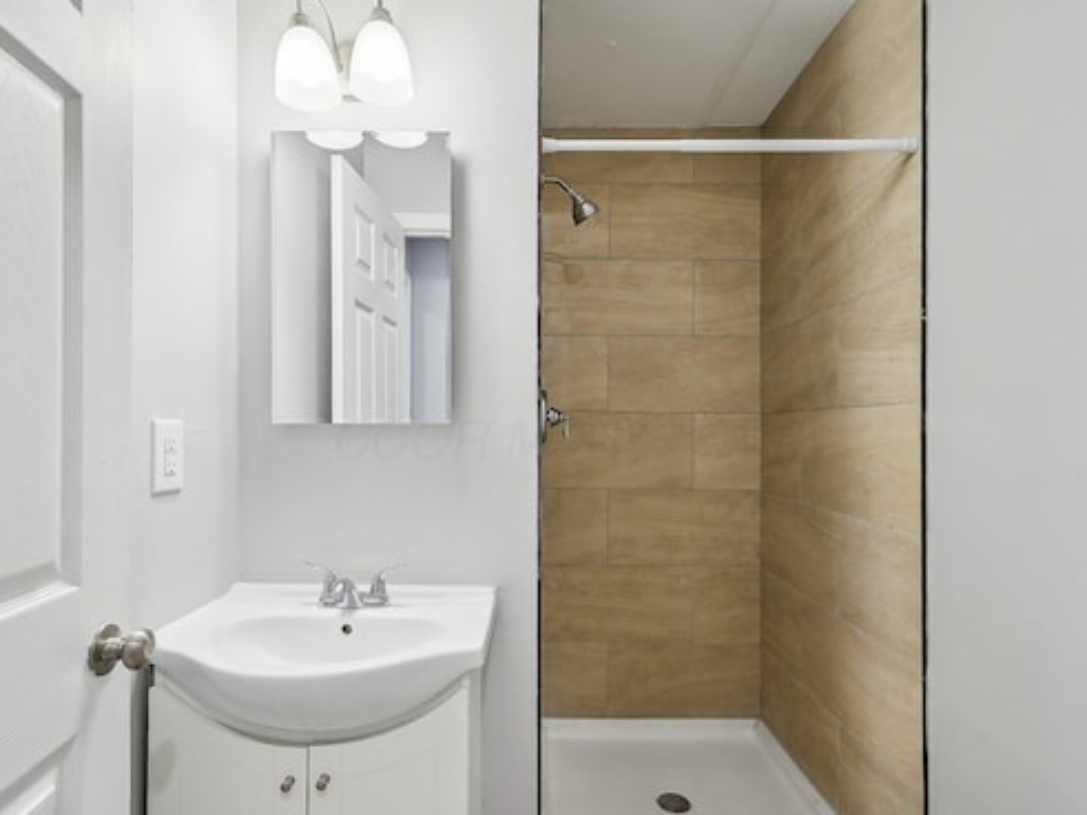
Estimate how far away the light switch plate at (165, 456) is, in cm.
139.2
